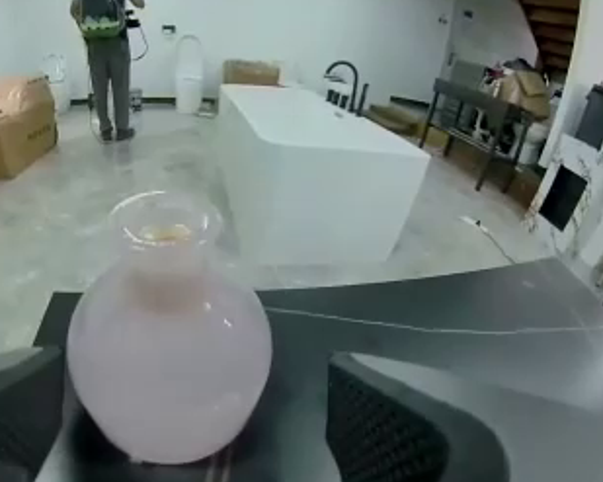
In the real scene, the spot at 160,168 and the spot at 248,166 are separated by 1.0 m, point to point.
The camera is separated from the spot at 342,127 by 1.4 m.
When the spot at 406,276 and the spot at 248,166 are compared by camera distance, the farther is the spot at 406,276.
